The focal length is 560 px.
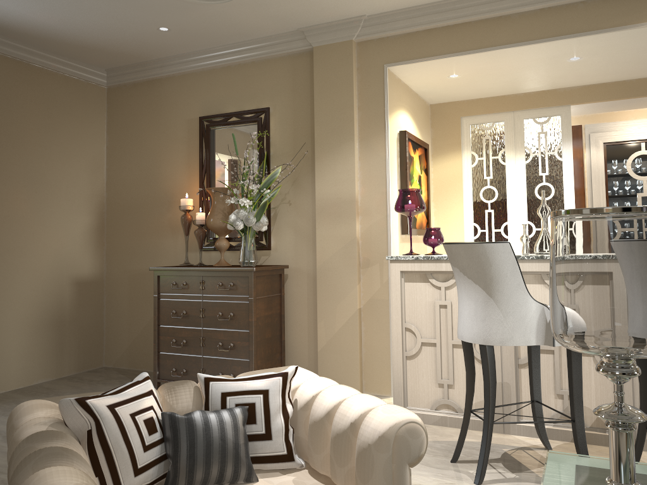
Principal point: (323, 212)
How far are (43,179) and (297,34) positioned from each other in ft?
6.87

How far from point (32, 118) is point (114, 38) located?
831mm

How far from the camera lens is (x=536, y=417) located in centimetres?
229

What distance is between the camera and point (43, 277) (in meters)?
4.00

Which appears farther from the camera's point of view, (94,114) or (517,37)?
(94,114)

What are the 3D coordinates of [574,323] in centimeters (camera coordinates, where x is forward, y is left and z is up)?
(109, -49, -21)

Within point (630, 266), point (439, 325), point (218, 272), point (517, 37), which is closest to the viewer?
point (630, 266)

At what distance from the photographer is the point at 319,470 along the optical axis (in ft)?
4.68

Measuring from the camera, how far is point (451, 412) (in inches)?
113

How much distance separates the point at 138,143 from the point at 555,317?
12.8ft

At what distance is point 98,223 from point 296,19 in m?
2.27

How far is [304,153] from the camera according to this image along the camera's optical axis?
379cm

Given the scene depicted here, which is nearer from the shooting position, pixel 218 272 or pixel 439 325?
pixel 439 325

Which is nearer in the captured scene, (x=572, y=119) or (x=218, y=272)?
(x=218, y=272)

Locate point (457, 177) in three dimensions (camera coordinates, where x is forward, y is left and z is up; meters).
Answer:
(4.41, -1.06, 0.28)

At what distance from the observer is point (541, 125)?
4179 millimetres

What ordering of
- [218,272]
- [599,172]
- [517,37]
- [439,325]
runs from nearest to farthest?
[439,325] < [517,37] < [218,272] < [599,172]

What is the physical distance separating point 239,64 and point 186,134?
0.67 m

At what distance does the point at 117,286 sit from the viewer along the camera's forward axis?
4.45 m

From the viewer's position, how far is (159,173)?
4.32m

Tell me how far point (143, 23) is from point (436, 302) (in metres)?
2.52

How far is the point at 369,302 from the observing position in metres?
3.53

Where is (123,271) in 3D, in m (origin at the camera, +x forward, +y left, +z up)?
(4.43, 1.58, -0.46)
